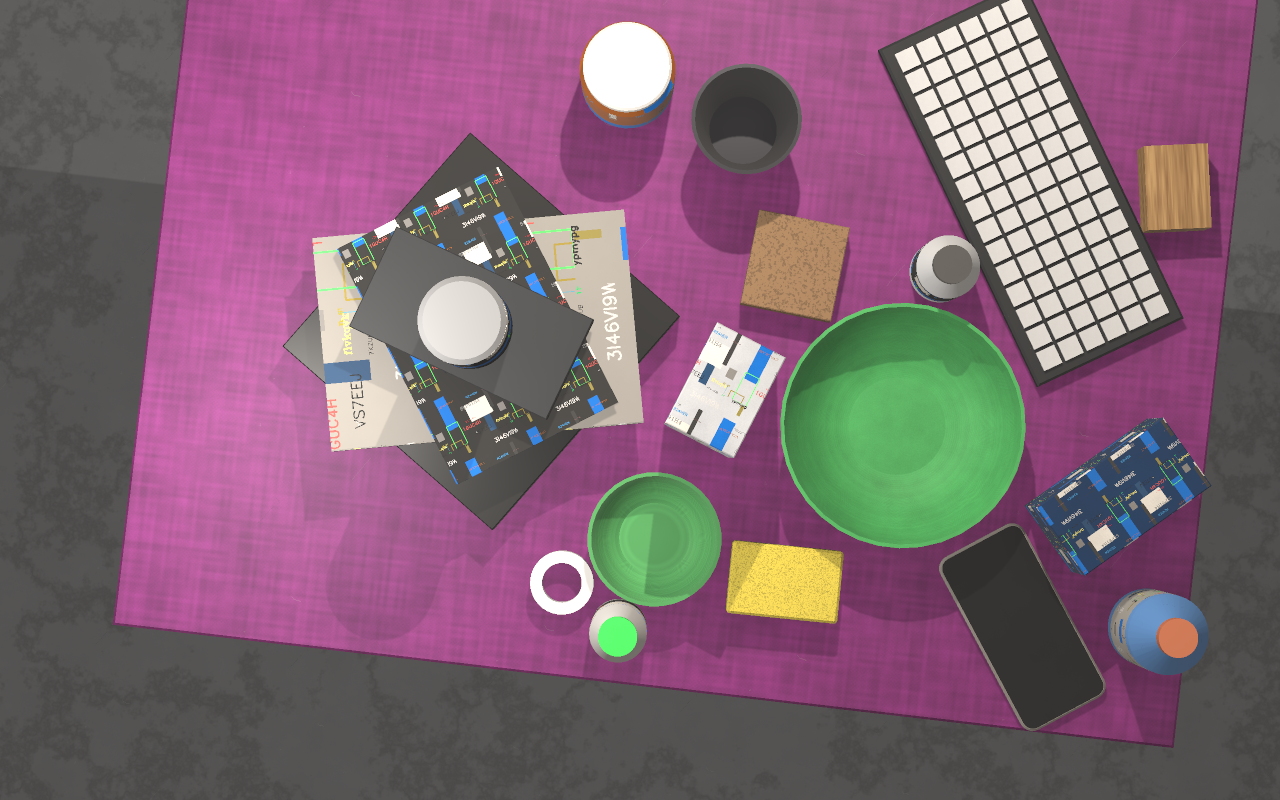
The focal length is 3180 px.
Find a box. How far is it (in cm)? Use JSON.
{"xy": [1118, 495], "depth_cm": 249.2}
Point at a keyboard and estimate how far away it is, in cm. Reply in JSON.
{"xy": [1030, 185], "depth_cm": 256.2}
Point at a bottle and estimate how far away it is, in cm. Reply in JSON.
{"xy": [618, 630], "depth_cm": 242.9}
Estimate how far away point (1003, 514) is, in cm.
257.4
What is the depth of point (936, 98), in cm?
256.3
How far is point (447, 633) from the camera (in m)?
2.57
